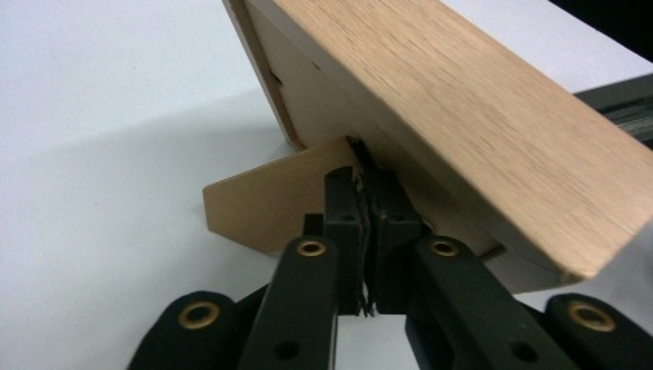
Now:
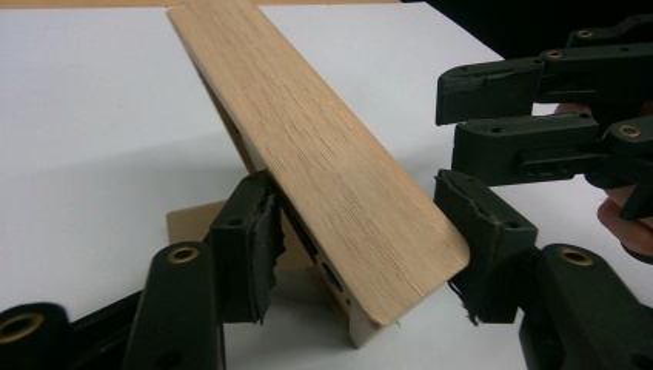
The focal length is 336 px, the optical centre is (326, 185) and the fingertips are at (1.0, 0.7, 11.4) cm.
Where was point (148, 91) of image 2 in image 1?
[161, 52]
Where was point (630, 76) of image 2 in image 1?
out of view
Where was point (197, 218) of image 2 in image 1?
[237, 189]
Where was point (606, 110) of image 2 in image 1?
out of view
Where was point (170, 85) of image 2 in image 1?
[183, 43]
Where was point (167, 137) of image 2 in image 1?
[188, 101]
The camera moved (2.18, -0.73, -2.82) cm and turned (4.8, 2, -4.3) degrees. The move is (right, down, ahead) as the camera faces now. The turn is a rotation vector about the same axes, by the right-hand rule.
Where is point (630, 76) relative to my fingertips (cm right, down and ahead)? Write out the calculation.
Same point in image 1: out of view, so can't triangulate
Depth: about 12.6 cm
Right of the camera = (x - centre x) * depth / focal length = (630 - 326) * 12.6 / 336 = 11.4 cm
Down from the camera = (y - centre y) * depth / focal length = (76 - 185) * 12.6 / 336 = -4.1 cm
From the fingertips = (right, down, depth) - fingertips = (11.4, -4.1, 12.6) - (1.0, 0.7, 11.4) = (10.4, -4.8, 1.2) cm
If I closed now, would that point be between the fingertips? no
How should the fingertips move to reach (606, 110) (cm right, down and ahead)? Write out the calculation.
Same point in image 1: out of view, so can't triangulate
Depth: about 13.8 cm
Right of the camera = (x - centre x) * depth / focal length = (606 - 326) * 13.8 / 336 = 11.5 cm
Down from the camera = (y - centre y) * depth / focal length = (110 - 185) * 13.8 / 336 = -3.1 cm
From the fingertips = (right, down, depth) - fingertips = (11.5, -3.1, 13.8) - (1.0, 0.7, 11.4) = (10.5, -3.8, 2.4) cm
If I closed now, would that point be between the fingertips? no
